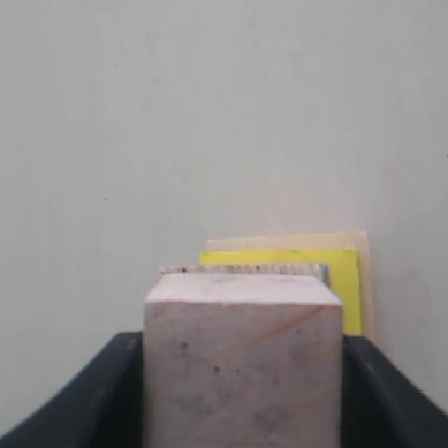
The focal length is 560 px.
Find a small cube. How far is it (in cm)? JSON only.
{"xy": [244, 348], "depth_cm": 10.7}
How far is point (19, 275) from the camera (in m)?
0.39
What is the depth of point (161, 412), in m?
0.11
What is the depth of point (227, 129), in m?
0.37
